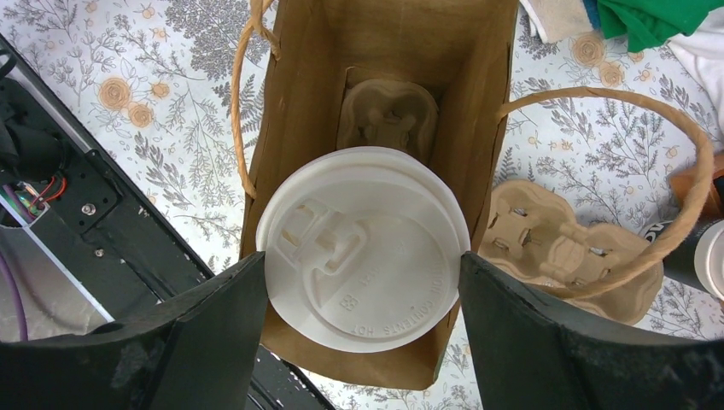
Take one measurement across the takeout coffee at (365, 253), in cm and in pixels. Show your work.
True size ≈ 8.5 cm
Opposite edges: (340, 150), (389, 350)
Apparent size = √((389 − 340)² + (350 − 150)²) = 206 px
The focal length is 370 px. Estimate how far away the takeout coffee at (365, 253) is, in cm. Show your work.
Depth = focal length × true size / apparent size = 370 × 8.5 / 206 = 15.3 cm
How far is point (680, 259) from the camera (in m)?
0.379
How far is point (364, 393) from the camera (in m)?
0.458
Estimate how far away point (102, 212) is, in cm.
44.1
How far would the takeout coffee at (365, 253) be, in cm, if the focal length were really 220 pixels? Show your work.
Depth = focal length × true size / apparent size = 220 × 8.5 / 206 = 9.1 cm
